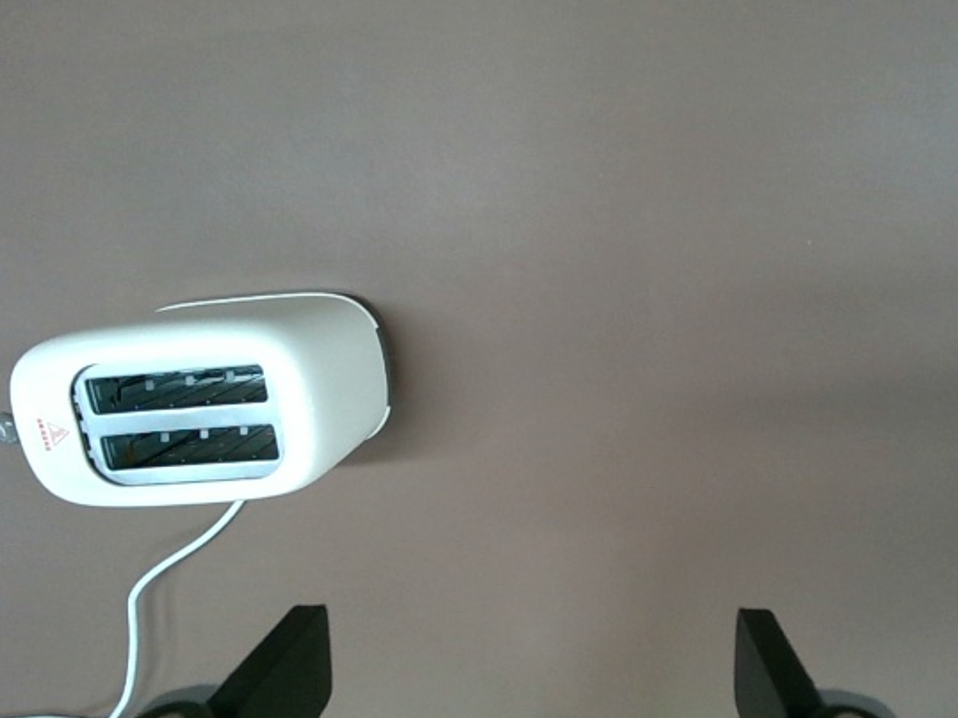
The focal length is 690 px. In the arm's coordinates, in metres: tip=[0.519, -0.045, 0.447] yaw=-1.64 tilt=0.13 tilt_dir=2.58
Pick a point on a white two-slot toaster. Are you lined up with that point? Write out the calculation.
White two-slot toaster: at (196, 401)
Where the gripper would land: (594, 357)
Error right in the picture: about -0.289 m
Error up in the picture: about -0.010 m
Picture right, in the arm's axes = (cos(yaw), sin(yaw)) = (cos(-1.64), sin(-1.64)) = (-0.069, -0.998)
Picture up, in the arm's axes = (-sin(yaw), cos(yaw)) = (0.998, -0.069)
Move = error right * picture right + error up * picture up = -0.289 * (-0.069, -0.998) + (-0.010) * (0.998, -0.069) = (0.010, 0.289) m
Goal = tip + move = (0.519, -0.045) + (0.010, 0.289) = (0.529, 0.244) m
Distance to move = sqrt(0.010^2 + 0.289^2) = 0.289 m
Lined up (within 0.02 m)? 0.289 >= 0.02, so no
